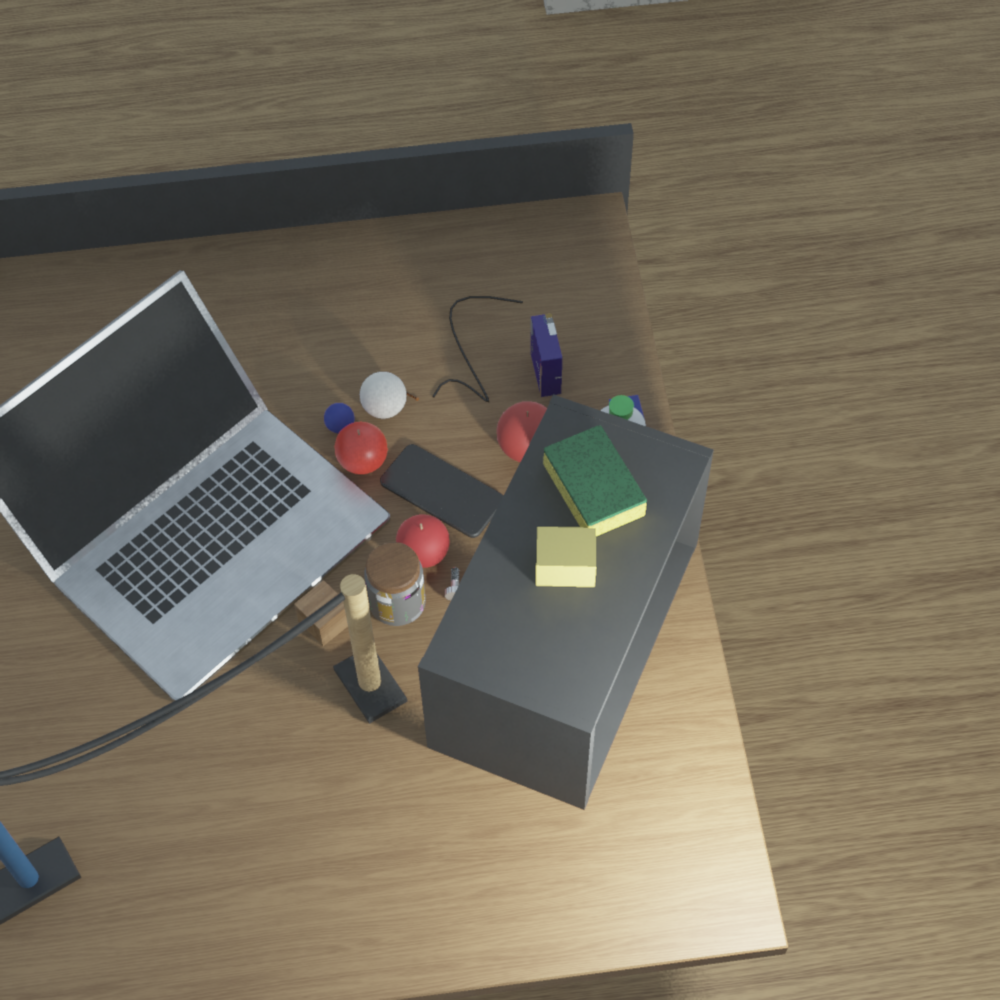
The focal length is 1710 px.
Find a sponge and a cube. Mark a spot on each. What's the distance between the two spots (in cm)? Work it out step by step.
Sponge: at (594, 480), depth: about 190.6 cm
Cube: at (330, 621), depth: about 205.3 cm
Gap in the image plane: about 35.1 cm
Depth gap = 205.3 - 190.6 = 14.7 cm
Total distance = sqrt(gap in the image plane^2 + depth gap^2) = sqrt(35.1^2 + 14.7^2) = 38.1 cm
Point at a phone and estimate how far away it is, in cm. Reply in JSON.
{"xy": [442, 490], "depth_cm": 218.8}
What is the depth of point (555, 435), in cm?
197.7
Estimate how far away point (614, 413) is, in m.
2.086
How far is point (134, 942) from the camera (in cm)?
189.7
